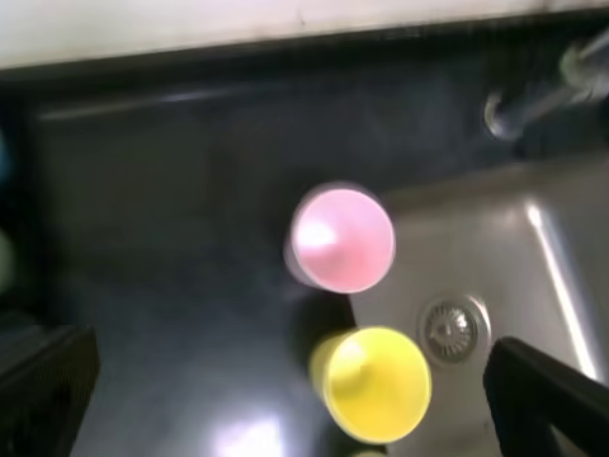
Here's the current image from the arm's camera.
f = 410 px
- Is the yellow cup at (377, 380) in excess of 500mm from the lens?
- nope
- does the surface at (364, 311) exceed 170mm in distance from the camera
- yep
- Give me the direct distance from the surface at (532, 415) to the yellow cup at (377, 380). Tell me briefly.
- Roughly 260mm.
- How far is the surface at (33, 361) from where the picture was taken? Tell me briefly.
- 74mm, roughly.
